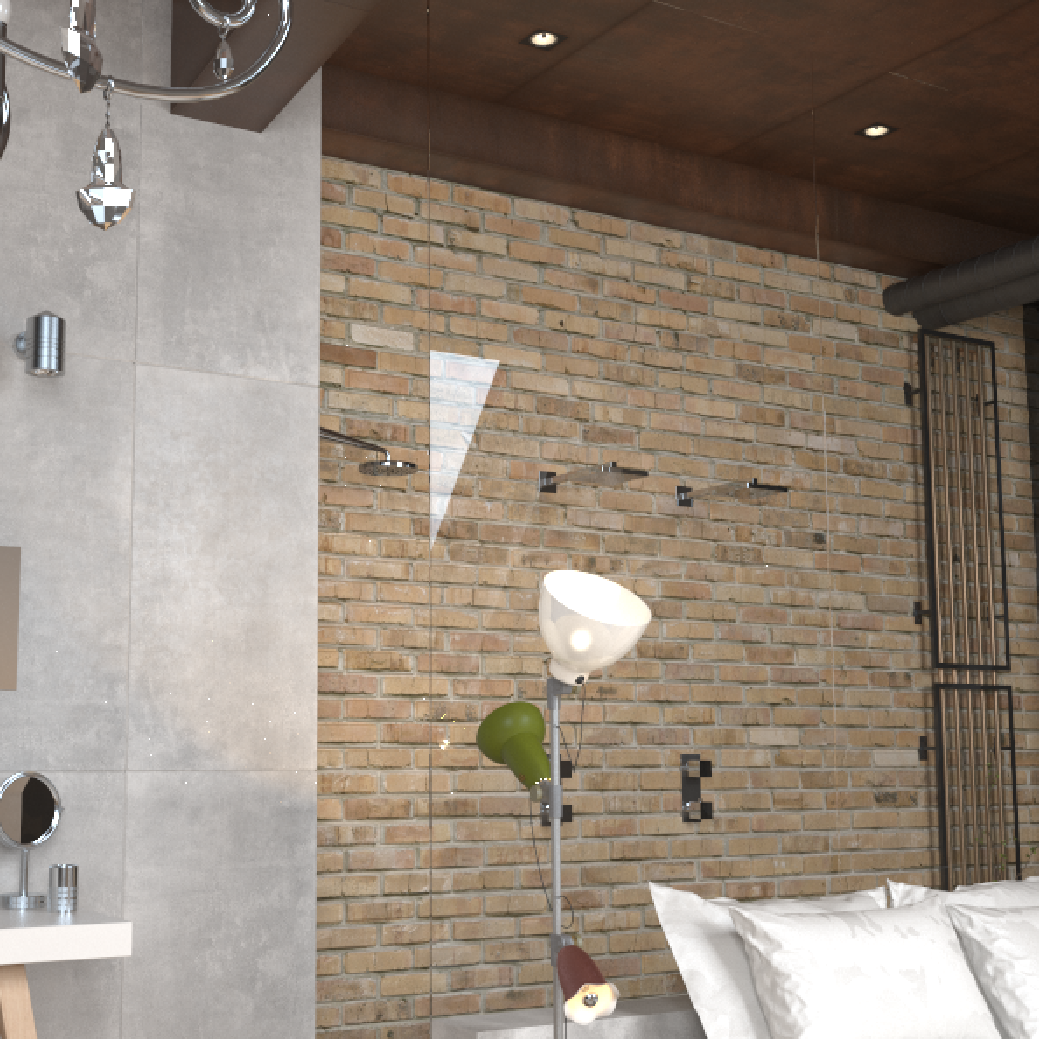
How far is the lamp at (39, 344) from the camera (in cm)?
408.8
